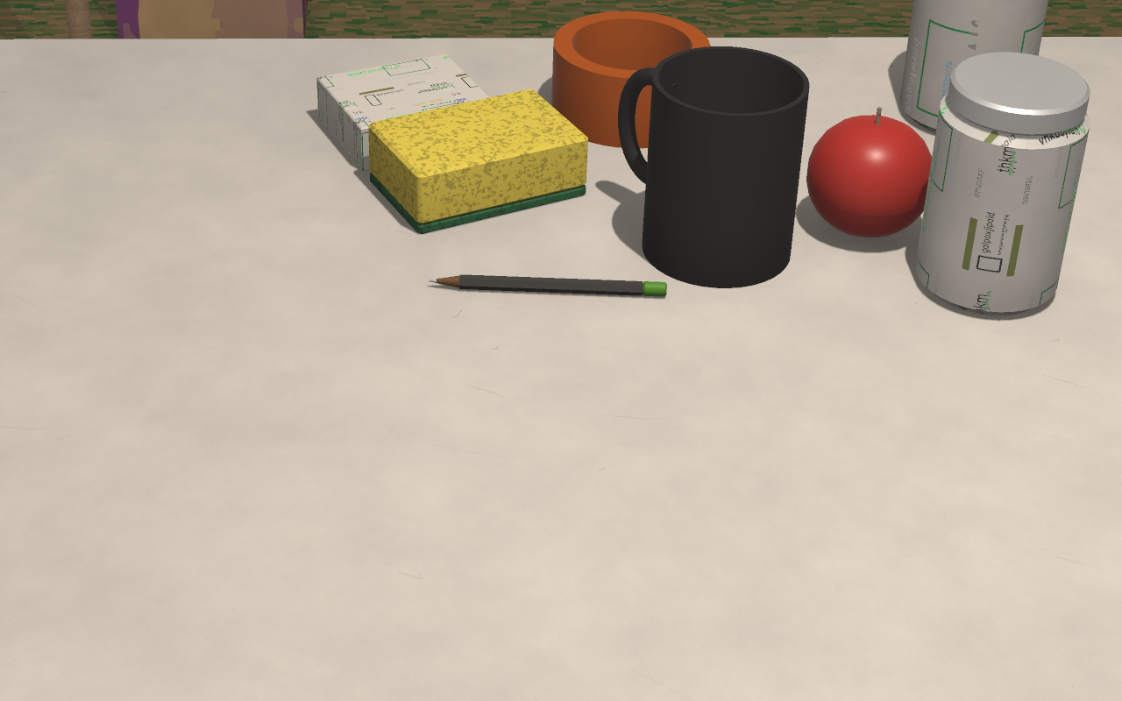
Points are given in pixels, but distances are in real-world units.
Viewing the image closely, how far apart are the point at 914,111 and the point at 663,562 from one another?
473 mm

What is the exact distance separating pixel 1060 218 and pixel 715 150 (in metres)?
0.187

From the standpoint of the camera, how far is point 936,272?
1.079m

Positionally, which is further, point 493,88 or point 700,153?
point 493,88

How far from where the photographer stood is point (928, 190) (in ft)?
3.525

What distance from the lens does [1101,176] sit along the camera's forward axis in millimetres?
1217

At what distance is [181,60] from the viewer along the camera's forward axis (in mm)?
1311

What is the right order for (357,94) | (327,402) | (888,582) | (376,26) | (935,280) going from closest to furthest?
(888,582) < (327,402) < (935,280) < (357,94) < (376,26)

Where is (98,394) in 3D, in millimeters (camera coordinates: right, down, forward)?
(-233, 22, 992)

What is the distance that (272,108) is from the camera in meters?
1.258

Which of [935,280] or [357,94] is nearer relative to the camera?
[935,280]

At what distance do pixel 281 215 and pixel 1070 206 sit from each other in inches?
17.51

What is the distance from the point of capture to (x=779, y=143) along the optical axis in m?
1.053

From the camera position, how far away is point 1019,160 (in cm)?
102.0

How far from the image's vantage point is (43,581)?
0.873m

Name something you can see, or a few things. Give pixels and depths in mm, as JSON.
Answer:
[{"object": "pencil", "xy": [555, 285], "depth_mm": 1081}, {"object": "sponge", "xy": [477, 160], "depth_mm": 1127}]

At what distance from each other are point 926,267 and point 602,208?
19.8 cm

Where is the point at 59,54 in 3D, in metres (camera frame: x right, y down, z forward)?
(-0.334, -0.197, 1.313)
